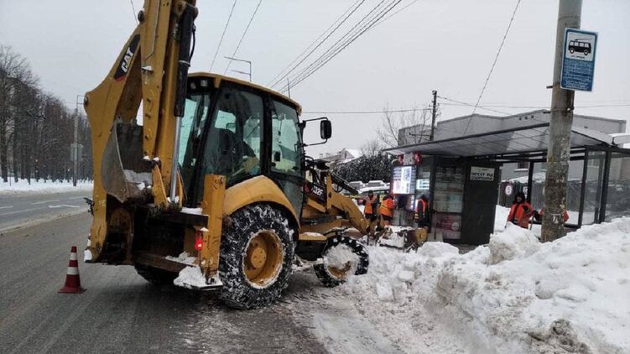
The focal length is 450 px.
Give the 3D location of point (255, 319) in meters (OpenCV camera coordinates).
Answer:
(-0.64, 1.54, 4.92)

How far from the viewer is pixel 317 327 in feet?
15.7

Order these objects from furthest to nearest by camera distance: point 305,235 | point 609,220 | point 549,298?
point 609,220, point 305,235, point 549,298

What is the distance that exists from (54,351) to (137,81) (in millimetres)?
2865

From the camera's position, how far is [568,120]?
17.5 ft

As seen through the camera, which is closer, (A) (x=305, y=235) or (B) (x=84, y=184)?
(A) (x=305, y=235)

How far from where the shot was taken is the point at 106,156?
4980 millimetres

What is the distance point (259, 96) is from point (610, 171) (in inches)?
292

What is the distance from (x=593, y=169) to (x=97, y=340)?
9.36 m

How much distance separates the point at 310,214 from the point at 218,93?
2.54m

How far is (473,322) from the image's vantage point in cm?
411

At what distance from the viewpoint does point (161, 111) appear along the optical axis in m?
4.76

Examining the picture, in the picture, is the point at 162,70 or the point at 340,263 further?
the point at 340,263

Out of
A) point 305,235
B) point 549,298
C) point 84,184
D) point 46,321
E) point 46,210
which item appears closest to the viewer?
point 549,298

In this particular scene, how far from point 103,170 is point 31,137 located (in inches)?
1989

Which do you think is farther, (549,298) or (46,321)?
(46,321)

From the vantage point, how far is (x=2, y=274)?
6375 mm

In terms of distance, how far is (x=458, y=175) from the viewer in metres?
12.7

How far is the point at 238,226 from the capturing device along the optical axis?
495 cm

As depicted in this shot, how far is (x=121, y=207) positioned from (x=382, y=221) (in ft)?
16.9

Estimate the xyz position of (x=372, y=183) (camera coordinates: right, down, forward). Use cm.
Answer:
(362, 40, 2884)

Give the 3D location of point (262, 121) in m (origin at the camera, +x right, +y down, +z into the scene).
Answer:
(-0.67, -0.72, 5.83)

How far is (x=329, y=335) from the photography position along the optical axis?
4559mm
